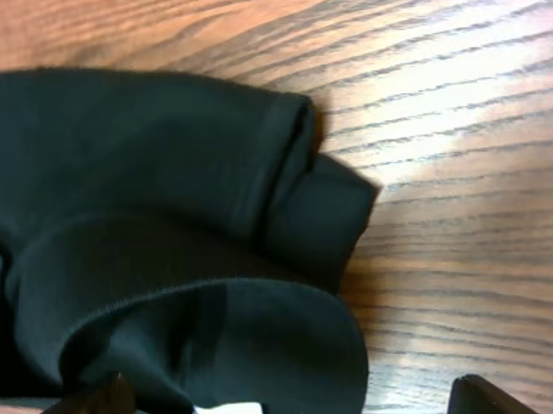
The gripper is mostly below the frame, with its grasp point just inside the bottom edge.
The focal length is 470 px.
I'm aiming for the black fabric garment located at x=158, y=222: left or right from here?
[A] left
[B] right
[A]
would 45 millimeters of forward travel leave the gripper short of the black fabric garment
[A] Yes
[B] No
[A]
